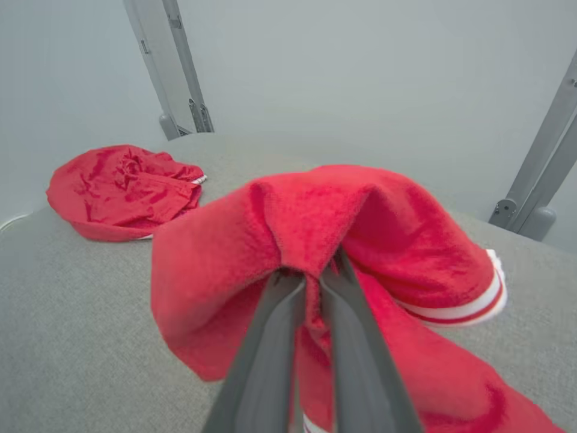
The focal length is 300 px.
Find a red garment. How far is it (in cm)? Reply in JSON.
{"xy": [122, 190], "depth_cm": 44.3}
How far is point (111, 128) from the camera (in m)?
0.85
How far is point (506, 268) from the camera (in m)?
0.31
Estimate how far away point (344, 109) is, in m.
0.71
